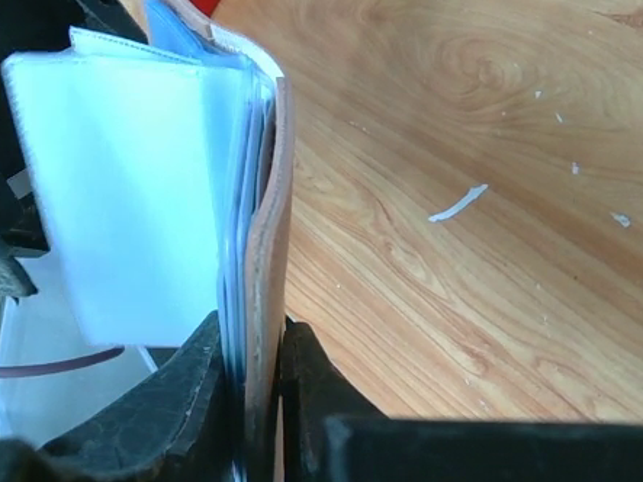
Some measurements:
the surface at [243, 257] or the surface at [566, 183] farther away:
surface at [566, 183]
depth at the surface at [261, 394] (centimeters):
11
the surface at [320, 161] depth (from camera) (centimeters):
35
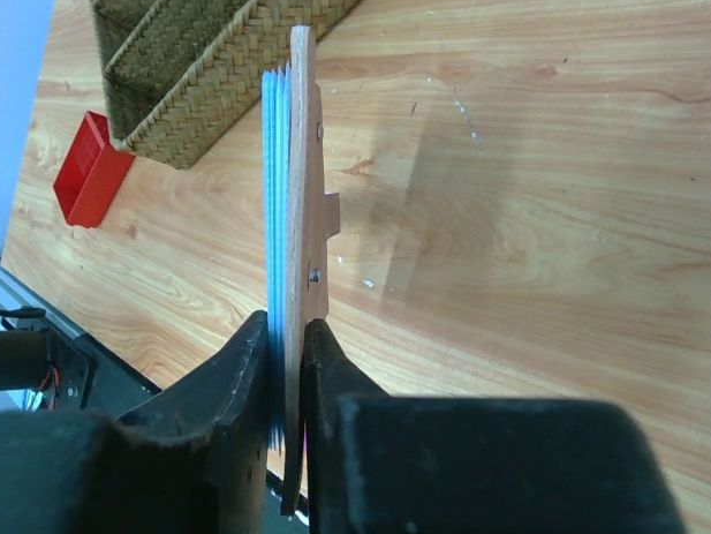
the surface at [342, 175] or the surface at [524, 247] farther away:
surface at [342, 175]
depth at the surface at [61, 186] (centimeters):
49
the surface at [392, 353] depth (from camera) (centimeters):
28
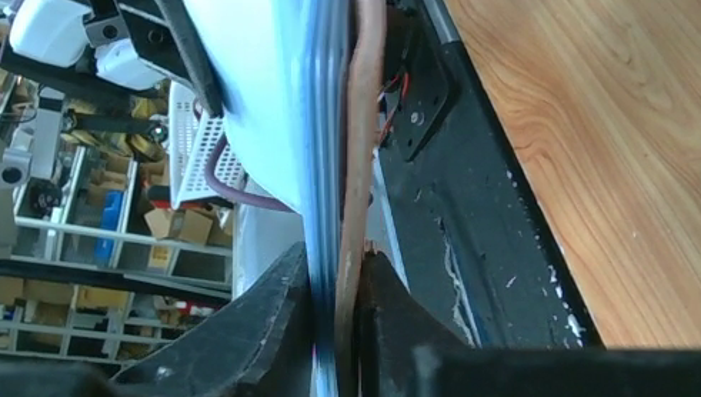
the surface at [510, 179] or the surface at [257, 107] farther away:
surface at [510, 179]
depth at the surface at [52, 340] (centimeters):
467
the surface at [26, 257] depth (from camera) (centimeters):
421
